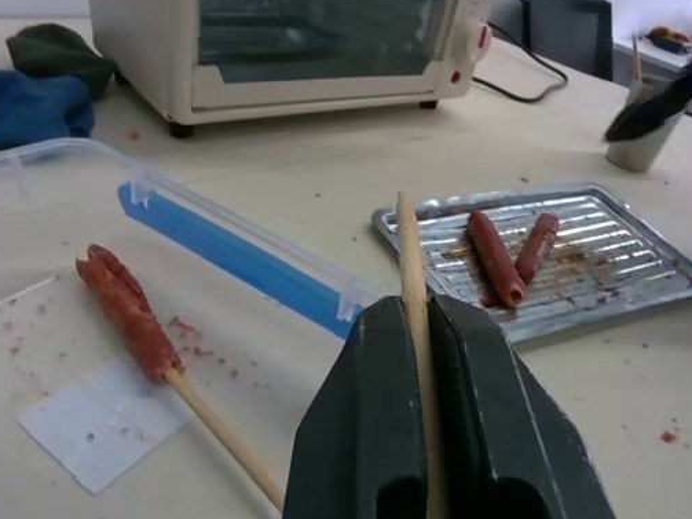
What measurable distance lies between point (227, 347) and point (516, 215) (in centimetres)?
25.5

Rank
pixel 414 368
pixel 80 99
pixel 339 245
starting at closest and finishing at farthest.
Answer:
1. pixel 414 368
2. pixel 339 245
3. pixel 80 99

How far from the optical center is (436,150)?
49.2 cm

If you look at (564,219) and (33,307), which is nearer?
(33,307)

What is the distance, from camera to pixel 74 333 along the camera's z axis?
0.240 m

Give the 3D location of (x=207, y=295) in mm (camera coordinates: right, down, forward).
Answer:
(-70, 18, 272)

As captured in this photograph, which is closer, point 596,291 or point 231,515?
point 231,515

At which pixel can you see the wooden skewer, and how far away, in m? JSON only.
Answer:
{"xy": [413, 287], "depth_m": 0.102}

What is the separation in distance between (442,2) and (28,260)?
15.91 inches

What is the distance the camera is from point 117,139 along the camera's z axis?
1.311ft

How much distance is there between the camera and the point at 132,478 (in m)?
0.191

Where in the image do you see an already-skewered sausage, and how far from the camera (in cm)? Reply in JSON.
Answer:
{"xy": [132, 318], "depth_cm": 24.1}

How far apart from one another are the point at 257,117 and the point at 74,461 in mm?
351

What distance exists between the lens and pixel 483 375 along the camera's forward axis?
68 mm

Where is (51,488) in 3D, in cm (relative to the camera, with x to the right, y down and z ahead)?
(-10.1, 7.8, 18.3)

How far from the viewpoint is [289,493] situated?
0.060m

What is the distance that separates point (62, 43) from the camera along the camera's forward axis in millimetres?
487

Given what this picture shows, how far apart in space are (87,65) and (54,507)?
1.266 ft

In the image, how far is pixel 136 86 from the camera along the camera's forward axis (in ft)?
1.492
